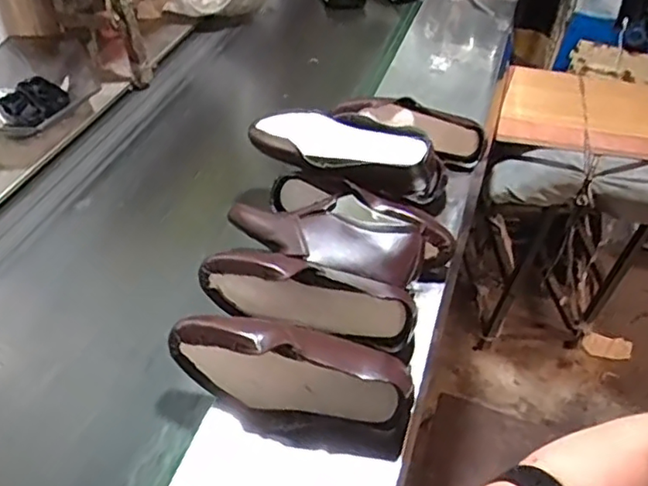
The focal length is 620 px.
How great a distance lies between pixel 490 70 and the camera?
1.36 m

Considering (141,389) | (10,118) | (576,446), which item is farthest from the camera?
(10,118)

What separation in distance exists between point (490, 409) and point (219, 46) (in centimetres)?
115.3

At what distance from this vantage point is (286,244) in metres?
0.88

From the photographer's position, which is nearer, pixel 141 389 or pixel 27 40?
pixel 141 389

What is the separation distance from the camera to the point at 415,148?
3.088 feet

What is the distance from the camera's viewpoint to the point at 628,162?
118.0 cm

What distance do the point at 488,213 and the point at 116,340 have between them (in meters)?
1.06

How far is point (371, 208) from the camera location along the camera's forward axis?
2.995 ft

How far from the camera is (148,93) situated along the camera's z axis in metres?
1.33

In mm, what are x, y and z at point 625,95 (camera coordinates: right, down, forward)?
(623, -305, 1283)

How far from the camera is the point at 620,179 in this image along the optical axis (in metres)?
1.18

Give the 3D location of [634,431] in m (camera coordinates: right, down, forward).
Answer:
(0.197, 0.120, 0.394)

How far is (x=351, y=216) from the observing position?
2.897 ft

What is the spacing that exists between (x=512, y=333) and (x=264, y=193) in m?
0.97

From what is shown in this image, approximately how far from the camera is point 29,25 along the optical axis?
1229 millimetres

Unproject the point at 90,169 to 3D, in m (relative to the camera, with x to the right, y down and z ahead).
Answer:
(-0.430, -0.137, 1.144)

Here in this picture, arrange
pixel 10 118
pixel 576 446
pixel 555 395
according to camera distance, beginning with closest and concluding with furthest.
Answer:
pixel 576 446, pixel 10 118, pixel 555 395

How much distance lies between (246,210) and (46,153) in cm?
44.0

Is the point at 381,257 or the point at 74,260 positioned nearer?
the point at 381,257

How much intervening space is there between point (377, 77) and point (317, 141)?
26.61 inches

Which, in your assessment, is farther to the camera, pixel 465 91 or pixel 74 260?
pixel 465 91

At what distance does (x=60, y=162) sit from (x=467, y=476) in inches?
46.84
